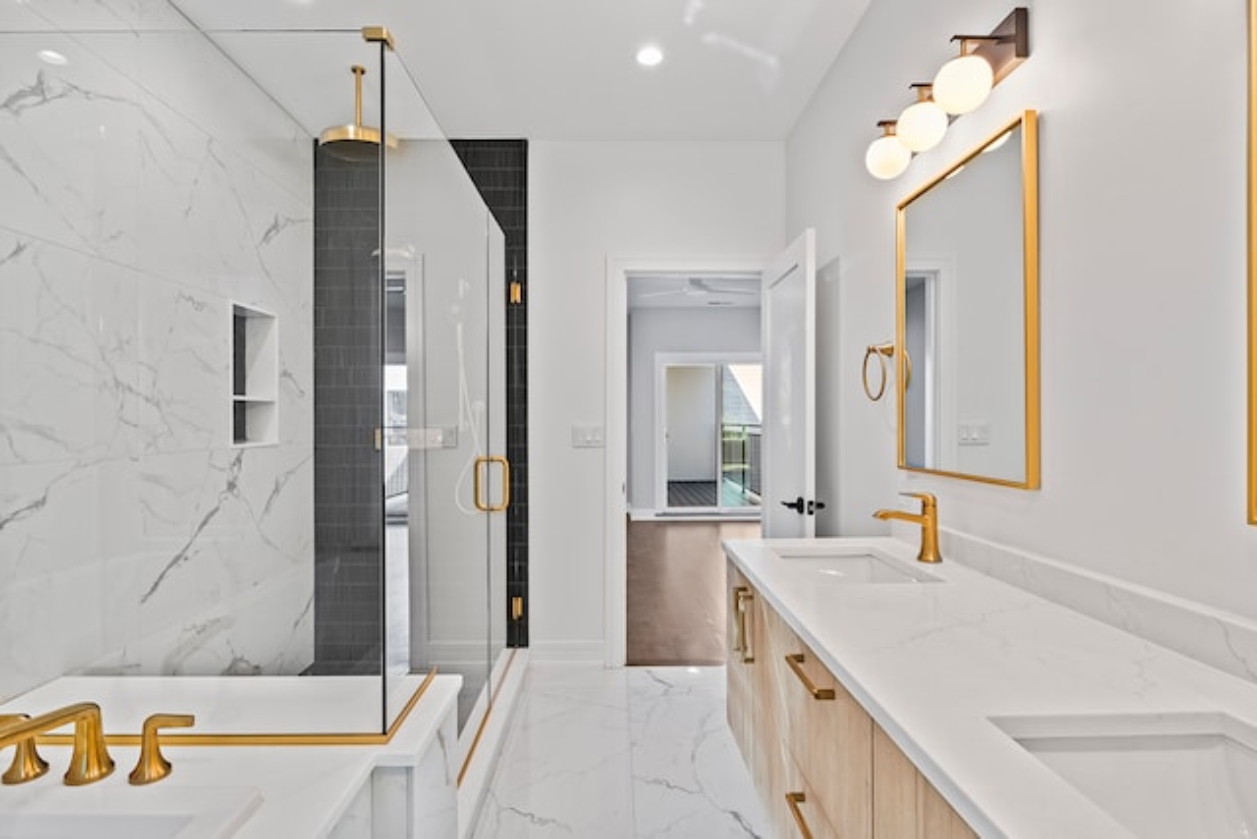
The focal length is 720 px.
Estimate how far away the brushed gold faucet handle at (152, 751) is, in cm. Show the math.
Edge pixels: (171, 713), (152, 783)
Physical size ≈ 13.1 cm
Size in the image = sqrt((171 - 152)^2 + (783 - 713)^2) = 73 px
Distance from the camera = focal length * physical size / size in the image = 720 * 13.1 / 73 = 129.2 cm
